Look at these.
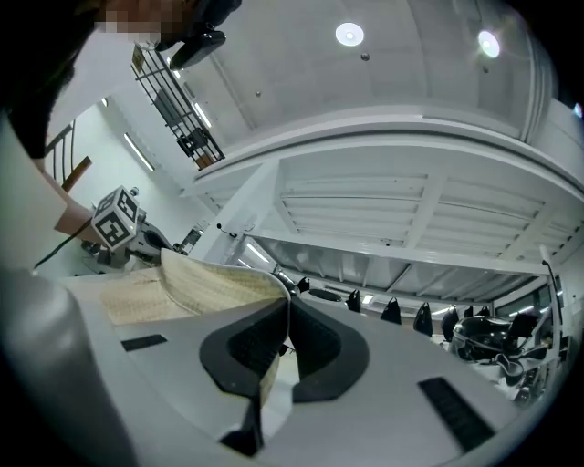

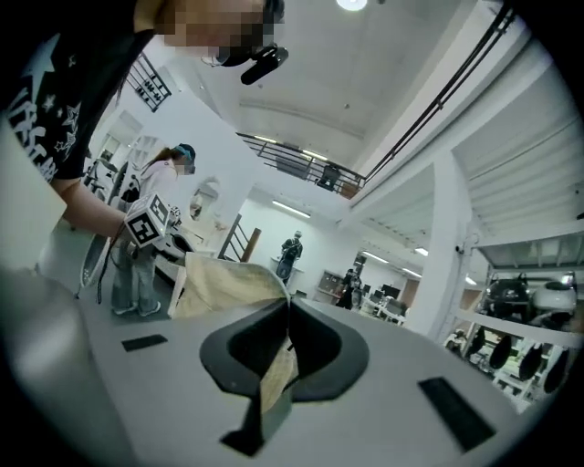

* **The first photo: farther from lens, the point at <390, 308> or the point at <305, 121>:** The point at <305, 121>.
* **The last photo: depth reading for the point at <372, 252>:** 458 centimetres.
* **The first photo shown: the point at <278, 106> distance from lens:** 319 centimetres.
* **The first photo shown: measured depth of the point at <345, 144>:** 98 centimetres.
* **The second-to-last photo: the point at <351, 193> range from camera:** 156 centimetres.
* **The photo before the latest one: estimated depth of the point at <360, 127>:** 96 centimetres.
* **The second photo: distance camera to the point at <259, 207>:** 429 centimetres.
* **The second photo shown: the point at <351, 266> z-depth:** 405 centimetres.
